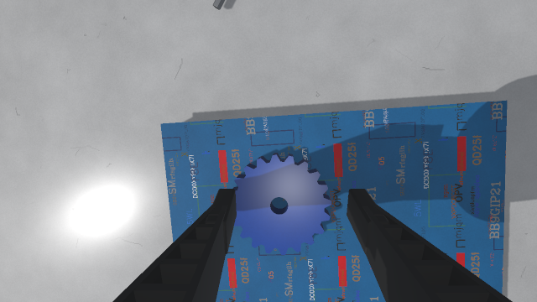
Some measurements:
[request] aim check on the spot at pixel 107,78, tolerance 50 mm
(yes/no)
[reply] no
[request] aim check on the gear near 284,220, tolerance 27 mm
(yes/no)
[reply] yes
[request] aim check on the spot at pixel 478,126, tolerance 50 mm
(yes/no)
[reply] no
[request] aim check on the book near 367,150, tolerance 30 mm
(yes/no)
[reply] no
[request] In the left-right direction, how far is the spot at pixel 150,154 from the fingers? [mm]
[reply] left by 92 mm
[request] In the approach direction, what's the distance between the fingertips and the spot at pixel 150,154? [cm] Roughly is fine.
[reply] 4 cm
